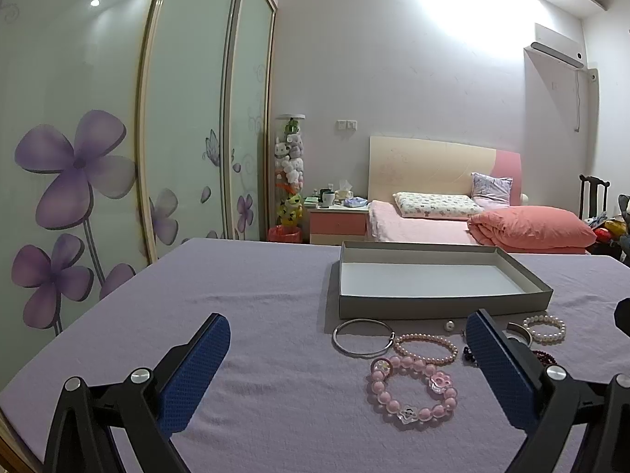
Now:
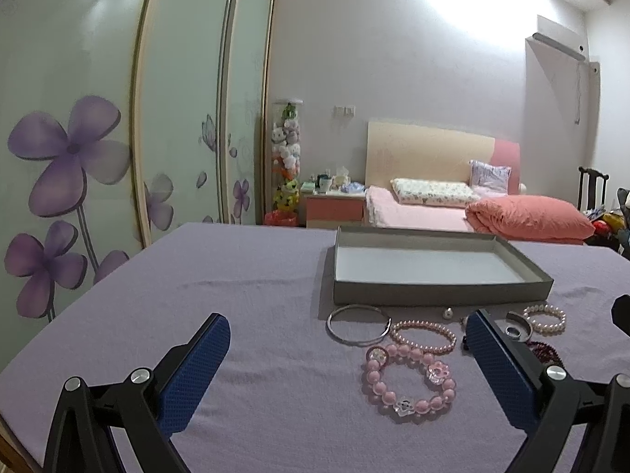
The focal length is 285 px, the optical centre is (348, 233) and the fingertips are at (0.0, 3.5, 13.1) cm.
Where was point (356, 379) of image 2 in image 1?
[361, 389]
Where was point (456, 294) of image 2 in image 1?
[458, 307]
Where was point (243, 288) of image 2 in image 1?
[249, 303]
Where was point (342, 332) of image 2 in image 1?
[348, 345]
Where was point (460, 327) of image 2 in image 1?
[461, 339]
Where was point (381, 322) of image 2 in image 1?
[385, 335]
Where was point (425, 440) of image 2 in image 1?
[430, 445]
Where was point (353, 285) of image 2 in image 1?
[357, 299]
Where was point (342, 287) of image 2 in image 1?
[347, 301]
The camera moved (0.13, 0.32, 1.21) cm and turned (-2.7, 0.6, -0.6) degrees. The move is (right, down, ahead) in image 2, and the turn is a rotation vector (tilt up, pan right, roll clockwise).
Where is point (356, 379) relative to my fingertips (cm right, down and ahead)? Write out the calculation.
In image 1: (361, 389)
Lens distortion: too large to triangulate
Depth by eye ≈ 23.0 cm
Right of the camera ≈ 0.7 cm
Down from the camera ≈ 13.0 cm
Offset = (right, down, depth) − fingertips = (0.7, 13.0, 23.0) − (0.0, 3.5, 13.1) = (0.7, 9.5, 9.9) cm
Between the fingers? no
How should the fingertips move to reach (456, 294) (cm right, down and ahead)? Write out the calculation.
In image 1: (458, 307)
Lens distortion: small
Without the rotation = (458, 307) rotated by (2.7, -0.6, 0.6) degrees = (453, 294)
Disparity in x = 453 − 456 = -3 px, too small to triangulate
Depth by eye ≈ 33.3 cm
Right of the camera ≈ 13.6 cm
Down from the camera ≈ 7.7 cm
Offset = (right, down, depth) − fingertips = (13.6, 7.7, 33.3) − (0.0, 3.5, 13.1) = (13.6, 4.2, 20.2) cm
Between the fingers? no
